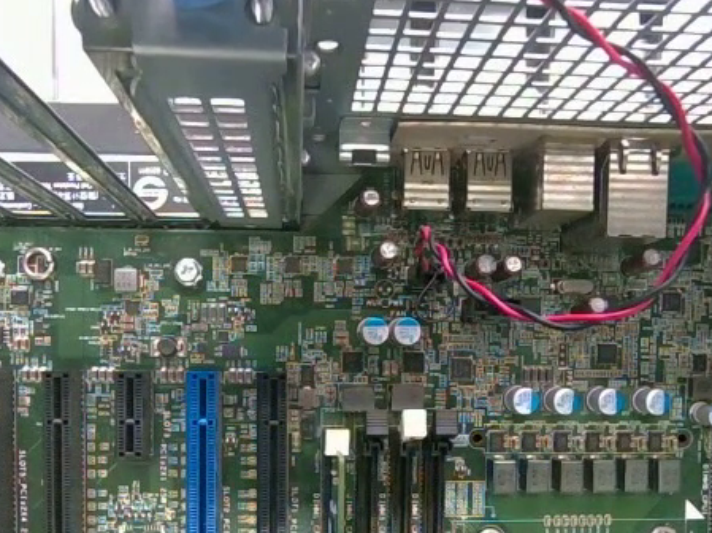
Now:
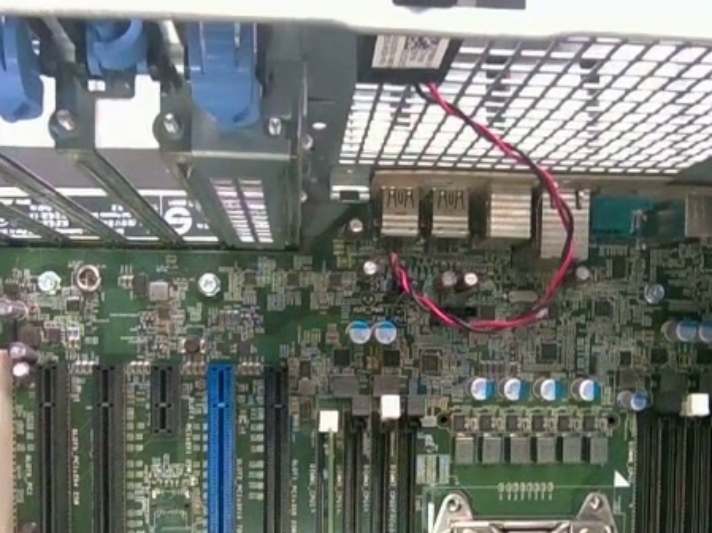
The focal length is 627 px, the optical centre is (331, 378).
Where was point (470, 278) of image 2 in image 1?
[512, 263]
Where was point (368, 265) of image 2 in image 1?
[386, 247]
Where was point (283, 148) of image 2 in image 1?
[275, 42]
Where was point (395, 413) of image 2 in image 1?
[420, 431]
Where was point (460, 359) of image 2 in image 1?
[498, 364]
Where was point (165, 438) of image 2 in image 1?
[134, 462]
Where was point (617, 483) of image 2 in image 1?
[689, 514]
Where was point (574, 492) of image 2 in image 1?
[637, 526]
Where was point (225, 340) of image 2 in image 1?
[209, 340]
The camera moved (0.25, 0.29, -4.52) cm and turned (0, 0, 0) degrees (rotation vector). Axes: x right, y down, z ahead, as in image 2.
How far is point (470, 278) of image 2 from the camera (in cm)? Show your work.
Match in image 1: (512, 263)
Lens distortion: small
With the camera's turn undone = (512, 263) rotated by (0, 0, 0) degrees = (512, 263)
Disparity in x = 512 - 470 = 42 px
Pixels from centre = 512 - 331 = 181 px
Depth = (focal length × move right - pixels from centre × move ahead) / disparity = (627 × 0.25 - 181 × (-4.52)) / 42 = (156.75 - (-818.12)) / 42 = 974.87 / 42 = 23.2 cm
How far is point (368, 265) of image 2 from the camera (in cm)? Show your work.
Match in image 1: (386, 247)
Lens distortion: small
With the camera's turn undone = (386, 247) rotated by (0, 0, 0) degrees = (386, 247)
Disparity in x = 386 - 368 = 18 px
Pixels from centre = 386 - 331 = 55 px
Depth = (focal length × move right - pixels from centre × move ahead) / disparity = (627 × 0.25 - 55 × (-4.52)) / 18 = (156.75 - (-248.6)) / 18 = 405.35 / 18 = 22.5 cm
